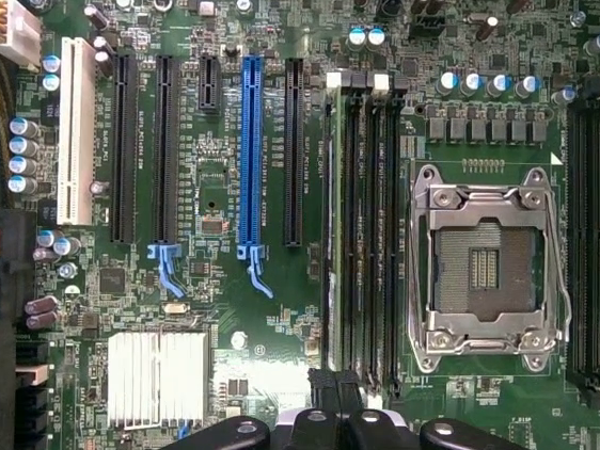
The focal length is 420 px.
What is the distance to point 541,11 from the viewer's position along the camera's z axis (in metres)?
0.213

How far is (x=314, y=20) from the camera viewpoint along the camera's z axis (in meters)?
0.212

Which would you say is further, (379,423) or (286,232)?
(286,232)

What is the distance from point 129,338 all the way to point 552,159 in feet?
0.748

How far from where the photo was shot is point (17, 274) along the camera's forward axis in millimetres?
193

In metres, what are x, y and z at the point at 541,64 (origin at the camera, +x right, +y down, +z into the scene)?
(0.125, -0.083, 0.212)

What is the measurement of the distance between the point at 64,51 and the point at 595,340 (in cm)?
29.2

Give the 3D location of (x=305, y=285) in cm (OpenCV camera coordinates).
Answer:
(0.3, 3.0, 20.8)

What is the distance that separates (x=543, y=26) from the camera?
0.213 metres

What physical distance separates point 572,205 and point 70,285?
0.253 m

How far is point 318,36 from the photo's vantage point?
8.33 inches

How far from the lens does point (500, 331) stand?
204 mm

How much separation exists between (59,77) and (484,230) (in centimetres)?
22.0

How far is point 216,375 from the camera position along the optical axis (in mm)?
206

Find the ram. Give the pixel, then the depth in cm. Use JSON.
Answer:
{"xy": [337, 234], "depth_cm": 18.9}

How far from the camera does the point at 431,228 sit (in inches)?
7.98

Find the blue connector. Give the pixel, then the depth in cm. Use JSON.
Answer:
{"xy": [252, 146], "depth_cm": 20.3}

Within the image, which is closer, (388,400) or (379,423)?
(379,423)
